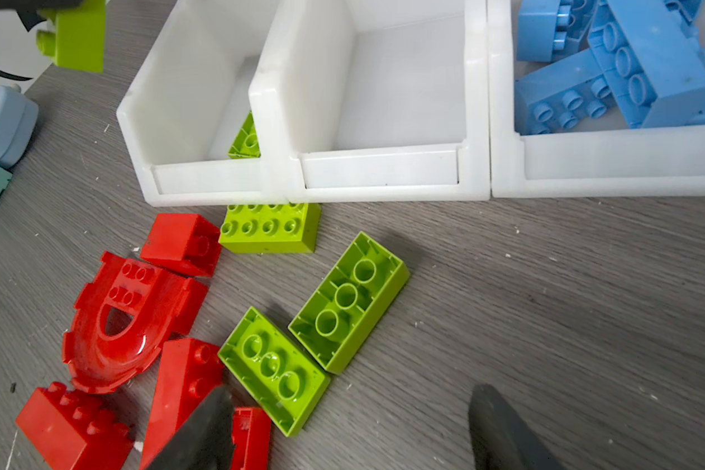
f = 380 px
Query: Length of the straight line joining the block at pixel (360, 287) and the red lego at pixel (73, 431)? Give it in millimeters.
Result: 174
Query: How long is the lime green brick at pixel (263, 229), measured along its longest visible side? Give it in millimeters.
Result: 67
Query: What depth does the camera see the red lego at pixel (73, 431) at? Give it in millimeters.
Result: 206
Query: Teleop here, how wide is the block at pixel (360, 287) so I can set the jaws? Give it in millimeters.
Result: 36
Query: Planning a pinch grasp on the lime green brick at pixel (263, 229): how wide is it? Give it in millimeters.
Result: 29
